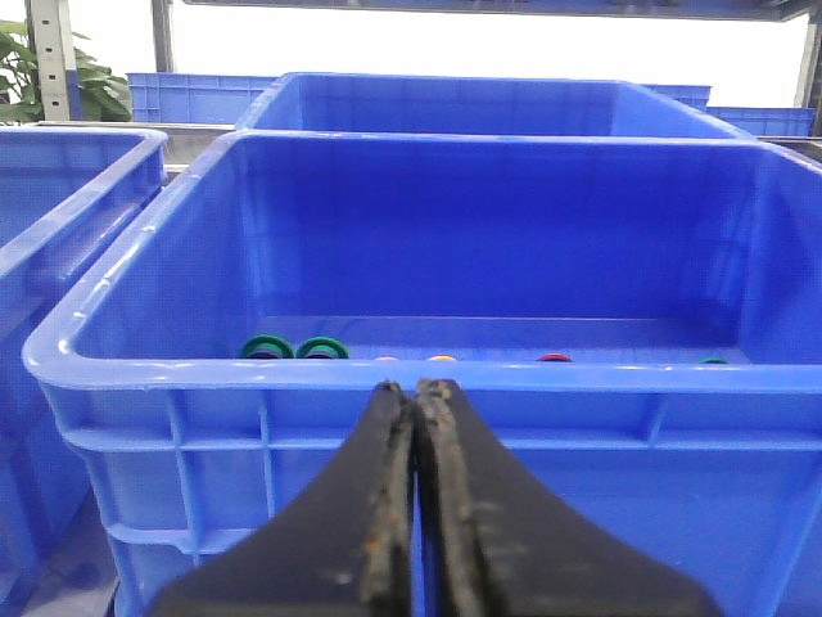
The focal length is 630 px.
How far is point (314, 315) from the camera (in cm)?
54.4
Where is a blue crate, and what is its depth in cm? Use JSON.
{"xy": [306, 102], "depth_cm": 78.3}
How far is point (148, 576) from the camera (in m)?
0.250
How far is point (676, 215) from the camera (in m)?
0.515
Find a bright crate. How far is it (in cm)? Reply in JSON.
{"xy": [640, 257], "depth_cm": 53.1}
